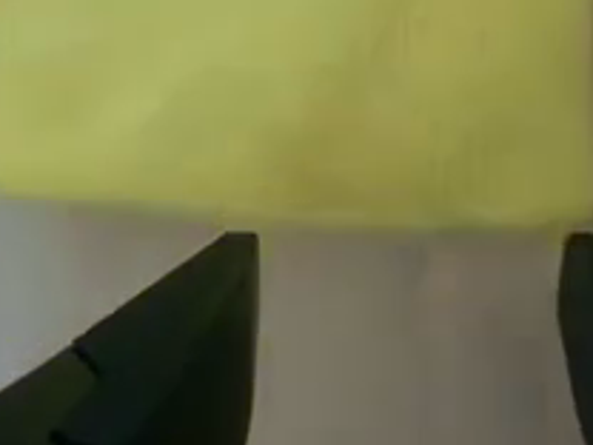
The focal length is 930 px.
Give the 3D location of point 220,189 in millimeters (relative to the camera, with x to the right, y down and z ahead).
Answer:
(-11, -5, 131)

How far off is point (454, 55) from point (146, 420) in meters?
0.073

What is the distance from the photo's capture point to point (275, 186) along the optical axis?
128 mm

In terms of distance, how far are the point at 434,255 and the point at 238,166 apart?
32 millimetres

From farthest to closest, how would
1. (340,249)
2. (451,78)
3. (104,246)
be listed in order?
(104,246), (340,249), (451,78)

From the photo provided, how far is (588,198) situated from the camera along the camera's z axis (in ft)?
0.383

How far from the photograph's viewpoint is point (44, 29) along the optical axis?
5.85 inches

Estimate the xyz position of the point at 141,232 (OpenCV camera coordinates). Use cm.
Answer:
(-2.9, 0.2, 17.3)

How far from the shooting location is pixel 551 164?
11.7 centimetres

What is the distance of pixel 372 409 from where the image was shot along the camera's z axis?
140mm

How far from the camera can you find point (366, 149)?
0.405ft

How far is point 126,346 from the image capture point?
76 millimetres

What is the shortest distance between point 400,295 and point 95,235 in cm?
6.8

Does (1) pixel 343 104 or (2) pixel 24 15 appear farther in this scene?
(2) pixel 24 15

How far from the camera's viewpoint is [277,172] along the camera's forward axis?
12.7 cm

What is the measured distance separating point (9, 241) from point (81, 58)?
0.207 feet

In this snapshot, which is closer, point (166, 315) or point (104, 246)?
point (166, 315)

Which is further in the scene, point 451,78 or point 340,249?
point 340,249

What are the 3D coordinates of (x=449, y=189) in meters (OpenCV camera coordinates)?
(0.020, -0.004, 0.120)

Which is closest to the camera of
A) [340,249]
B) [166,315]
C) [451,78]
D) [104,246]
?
[166,315]

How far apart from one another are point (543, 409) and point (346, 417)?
0.031 m

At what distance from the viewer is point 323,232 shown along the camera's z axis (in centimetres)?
14.9

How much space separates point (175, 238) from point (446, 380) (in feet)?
0.190
